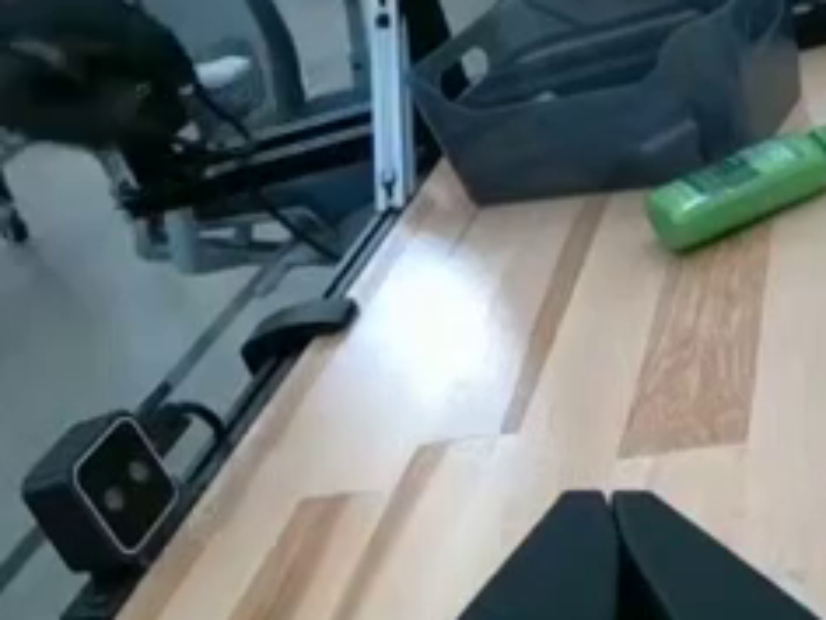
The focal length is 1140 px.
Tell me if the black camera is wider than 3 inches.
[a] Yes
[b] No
[b] No
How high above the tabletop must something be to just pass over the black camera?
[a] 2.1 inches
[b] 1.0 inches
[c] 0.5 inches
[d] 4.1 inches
[a] 2.1 inches
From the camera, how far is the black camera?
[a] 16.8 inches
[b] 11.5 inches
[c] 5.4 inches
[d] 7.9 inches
[a] 16.8 inches
